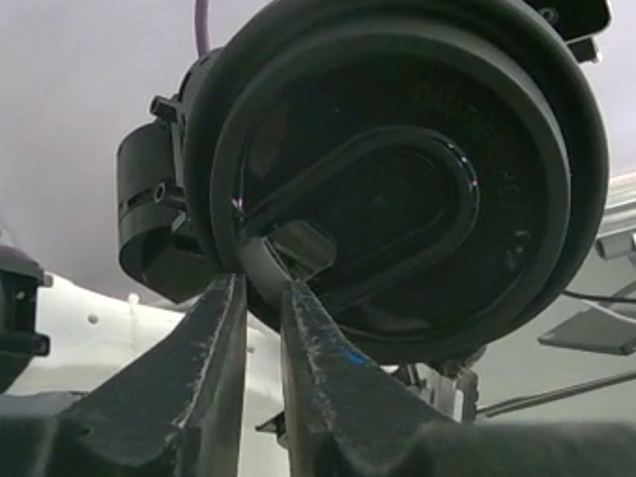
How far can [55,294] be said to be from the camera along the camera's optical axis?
1.443ft

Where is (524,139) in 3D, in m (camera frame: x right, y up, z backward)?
(0.038, 0.018, -0.137)

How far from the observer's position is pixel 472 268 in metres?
0.154

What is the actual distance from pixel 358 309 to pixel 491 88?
0.058 metres

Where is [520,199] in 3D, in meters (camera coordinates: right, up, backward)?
(0.039, 0.008, -0.145)

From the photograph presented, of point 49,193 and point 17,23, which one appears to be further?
point 49,193

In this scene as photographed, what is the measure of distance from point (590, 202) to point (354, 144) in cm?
4.7

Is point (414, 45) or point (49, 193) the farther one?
point (49, 193)

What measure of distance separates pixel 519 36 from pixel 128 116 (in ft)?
1.945

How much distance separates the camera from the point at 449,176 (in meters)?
0.144

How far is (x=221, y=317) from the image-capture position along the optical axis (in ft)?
0.381

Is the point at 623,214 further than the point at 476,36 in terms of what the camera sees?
Yes

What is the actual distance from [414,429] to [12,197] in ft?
2.375

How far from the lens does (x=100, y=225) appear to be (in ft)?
2.474

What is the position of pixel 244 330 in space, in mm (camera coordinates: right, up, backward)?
(-14, -17, -136)

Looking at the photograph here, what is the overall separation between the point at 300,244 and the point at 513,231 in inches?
1.68

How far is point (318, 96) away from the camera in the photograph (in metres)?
0.138

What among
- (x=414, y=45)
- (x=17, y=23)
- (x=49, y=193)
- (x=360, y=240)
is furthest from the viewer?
(x=49, y=193)

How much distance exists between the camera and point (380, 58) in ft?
0.436

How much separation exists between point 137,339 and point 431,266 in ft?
1.136

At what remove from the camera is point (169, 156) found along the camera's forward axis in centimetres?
35.4

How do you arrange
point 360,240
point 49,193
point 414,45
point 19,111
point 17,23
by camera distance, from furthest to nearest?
point 49,193 → point 19,111 → point 17,23 → point 360,240 → point 414,45

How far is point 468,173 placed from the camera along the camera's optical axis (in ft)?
0.467
